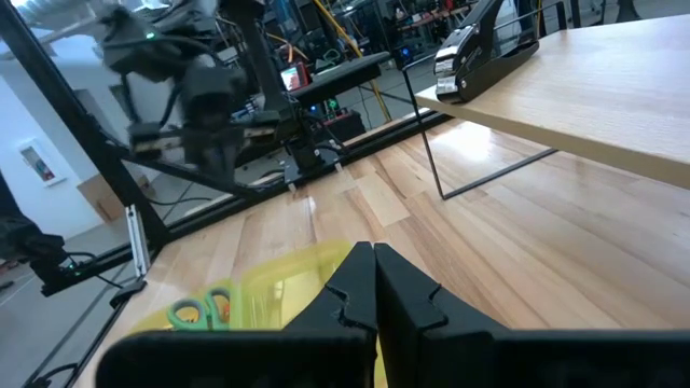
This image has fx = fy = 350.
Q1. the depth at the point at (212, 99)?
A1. 0.419m.

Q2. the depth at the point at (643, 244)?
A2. 0.302m.

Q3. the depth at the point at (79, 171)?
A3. 4.520m.

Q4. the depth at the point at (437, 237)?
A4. 0.418m.

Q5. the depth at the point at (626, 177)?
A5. 0.384m.

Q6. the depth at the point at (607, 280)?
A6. 0.284m.

